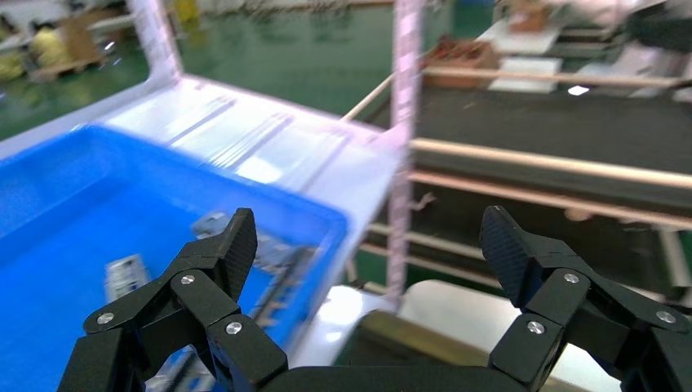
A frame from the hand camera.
Distance of the spot at pixel 674,85 from the lens?
Approximately 1.28 m.
Based on this photo, what's the distance between the spot at pixel 90,91 and the spot at pixel 674,85?
They're about 4.72 m apart.
What distance separates the spot at pixel 623,116 from the camera?
It's 1.22 m away.
How far is it from the spot at pixel 472,105 over to the spot at pixel 401,243?
About 0.96 m, straight-line.
Tell me how much more distant the spot at pixel 27,26 is than the spot at pixel 401,243.
Depth difference is 3.04 m.
Tell me the distance between the camera and the spot at pixel 259,353.
Estimated at 0.08 m.
In terms of distance from the camera, by what margin does the spot at pixel 90,91 exceed the spot at pixel 472,105?
The spot at pixel 90,91 sits 2.35 m further back.
